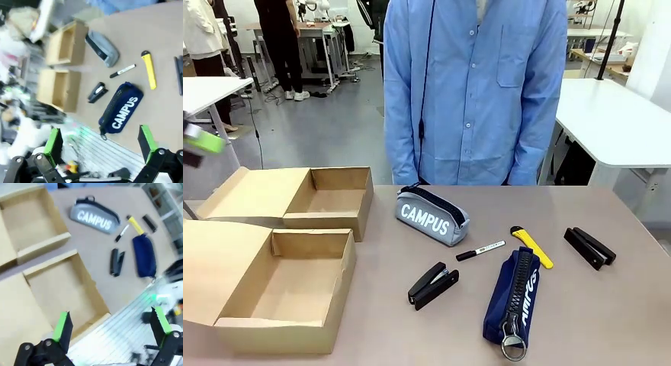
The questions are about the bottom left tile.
> Estimate the distance from the camera to the box at (69,291). In centimeters, please.
48.6
> Report the depth difference of the spot at pixel (100,274) with respect to the spot at pixel (65,334). In centimeters, please.
44.4
> Compared with the spot at pixel (81,292), is the spot at pixel (55,354) farther from the camera?
no
